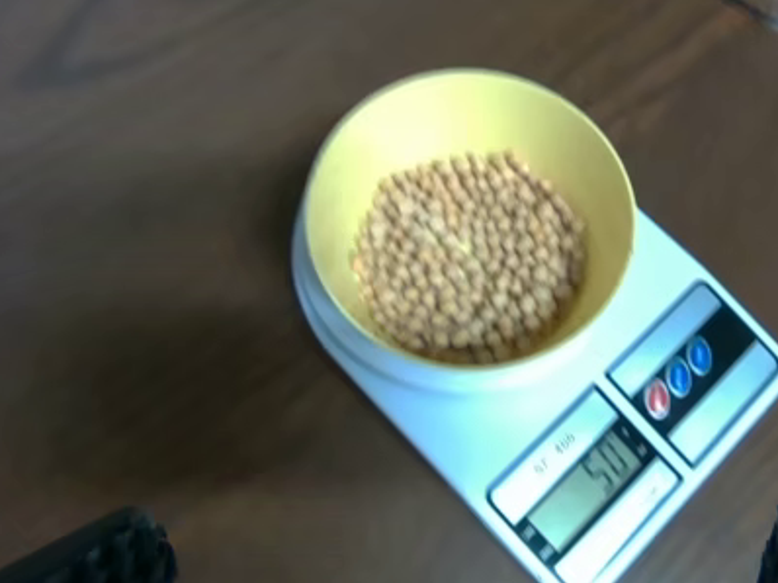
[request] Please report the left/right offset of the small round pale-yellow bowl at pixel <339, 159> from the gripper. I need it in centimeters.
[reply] 5.2 centimeters left, more or less.
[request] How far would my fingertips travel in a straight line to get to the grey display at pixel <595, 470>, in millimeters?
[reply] Approximately 184 millimeters.
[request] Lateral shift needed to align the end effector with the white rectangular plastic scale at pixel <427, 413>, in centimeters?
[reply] From here, 1.9 centimeters left.
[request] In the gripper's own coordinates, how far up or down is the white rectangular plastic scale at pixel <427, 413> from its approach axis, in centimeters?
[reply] Go 7.9 centimeters down.
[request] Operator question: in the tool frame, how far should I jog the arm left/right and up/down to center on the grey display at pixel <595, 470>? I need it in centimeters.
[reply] Move 5.2 centimeters right and 10.1 centimeters down.
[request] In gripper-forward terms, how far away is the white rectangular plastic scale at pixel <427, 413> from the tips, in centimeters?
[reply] Roughly 15.5 centimeters ahead of the tips.
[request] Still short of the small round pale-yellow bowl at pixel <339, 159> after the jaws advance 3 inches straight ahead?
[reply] Yes
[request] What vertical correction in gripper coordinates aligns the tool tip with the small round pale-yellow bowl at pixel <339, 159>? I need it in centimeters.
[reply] Move 2.2 centimeters up.
